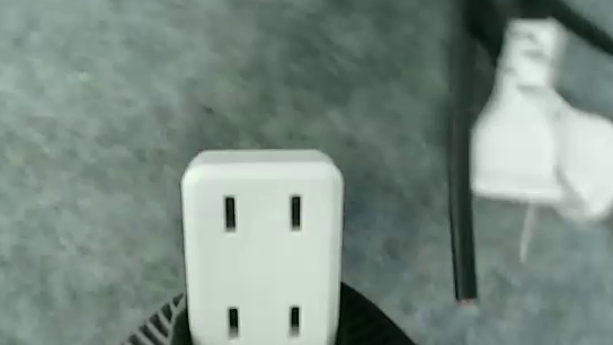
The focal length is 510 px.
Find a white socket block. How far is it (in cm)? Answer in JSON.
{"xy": [260, 210], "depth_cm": 9.5}
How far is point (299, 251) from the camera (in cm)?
9.7
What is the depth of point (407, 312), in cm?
14.1
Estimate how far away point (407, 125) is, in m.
0.128
